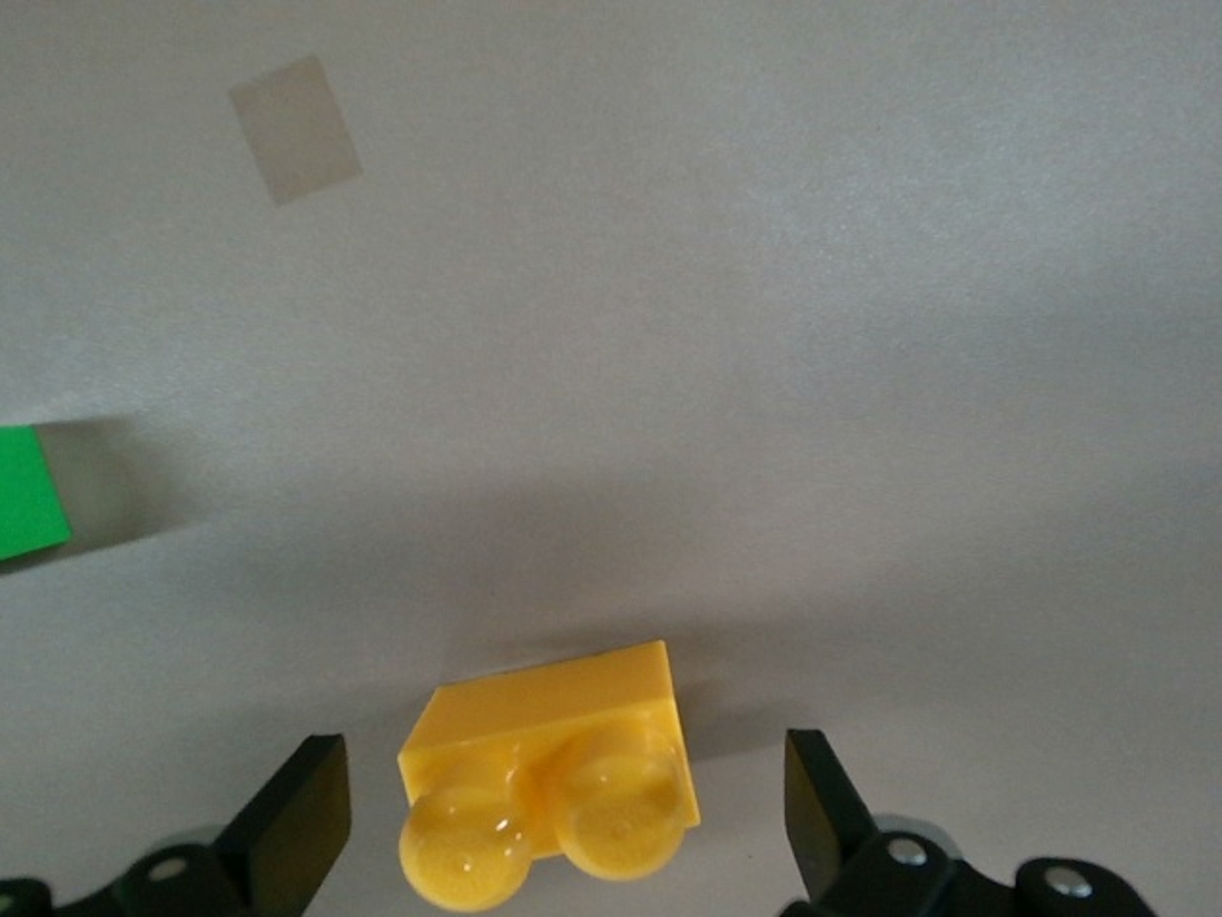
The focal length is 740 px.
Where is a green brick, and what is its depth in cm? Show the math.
Location: (31, 511)
Edge pixels: (35, 430), (35, 549)
Size in the image = 549 - 430 = 119 px
Physical size ≈ 3.1 cm
Distance from the camera = focal length * physical size / size in the image = 740 * 3.1 / 119 = 19.3 cm
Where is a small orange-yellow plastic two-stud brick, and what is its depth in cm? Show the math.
Location: (554, 759)
Edge pixels: (413, 807), (685, 752)
Size in the image = sqrt((685 - 413)^2 + (807 - 752)^2) = 278 px
Physical size ≈ 5.7 cm
Distance from the camera = focal length * physical size / size in the image = 740 * 5.7 / 278 = 15.2 cm
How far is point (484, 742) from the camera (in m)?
0.163
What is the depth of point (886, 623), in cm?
19.5
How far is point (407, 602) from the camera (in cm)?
19.3
